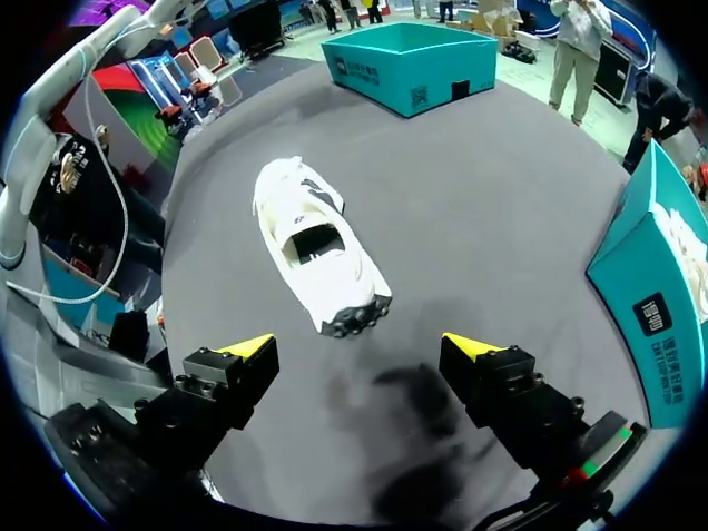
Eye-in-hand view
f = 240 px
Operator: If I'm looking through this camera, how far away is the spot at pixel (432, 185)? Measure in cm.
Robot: 30.9 cm
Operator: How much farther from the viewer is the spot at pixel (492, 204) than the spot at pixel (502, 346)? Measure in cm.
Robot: 6.9 cm
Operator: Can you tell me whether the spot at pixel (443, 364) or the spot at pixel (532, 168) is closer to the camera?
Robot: the spot at pixel (443, 364)
